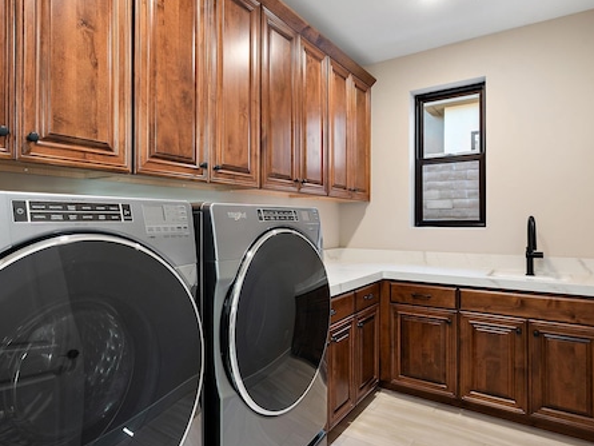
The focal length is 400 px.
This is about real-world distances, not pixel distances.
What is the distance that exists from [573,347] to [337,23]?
2.49 metres

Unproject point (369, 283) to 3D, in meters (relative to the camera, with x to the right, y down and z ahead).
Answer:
(0.46, 0.40, 2.69)

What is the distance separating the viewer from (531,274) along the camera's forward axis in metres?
2.92

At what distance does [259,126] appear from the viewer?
2195mm

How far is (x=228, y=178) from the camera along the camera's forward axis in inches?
78.5

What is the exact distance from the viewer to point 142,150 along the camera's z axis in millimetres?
1533

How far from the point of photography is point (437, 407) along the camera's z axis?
277 cm

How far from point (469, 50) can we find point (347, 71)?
95 centimetres

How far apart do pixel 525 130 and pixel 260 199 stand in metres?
1.98

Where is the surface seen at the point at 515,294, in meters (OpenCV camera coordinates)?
(1.30, 0.43, 2.58)

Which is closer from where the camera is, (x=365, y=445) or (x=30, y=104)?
(x=30, y=104)

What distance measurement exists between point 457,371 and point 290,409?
1701 millimetres

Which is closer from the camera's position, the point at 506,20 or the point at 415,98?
the point at 506,20

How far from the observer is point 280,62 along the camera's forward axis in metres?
2.38

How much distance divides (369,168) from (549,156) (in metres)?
1.28

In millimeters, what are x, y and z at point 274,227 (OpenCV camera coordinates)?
(-81, 16, 1370)

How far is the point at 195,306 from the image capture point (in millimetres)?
1039

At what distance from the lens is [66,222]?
0.76m

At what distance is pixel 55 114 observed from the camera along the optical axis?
1.25 meters

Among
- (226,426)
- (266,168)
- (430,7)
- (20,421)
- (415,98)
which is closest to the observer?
(20,421)

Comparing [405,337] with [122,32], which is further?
[405,337]

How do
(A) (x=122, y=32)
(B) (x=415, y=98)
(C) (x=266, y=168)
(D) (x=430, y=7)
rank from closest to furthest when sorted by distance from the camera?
1. (A) (x=122, y=32)
2. (C) (x=266, y=168)
3. (D) (x=430, y=7)
4. (B) (x=415, y=98)

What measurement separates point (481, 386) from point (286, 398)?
1.78 m
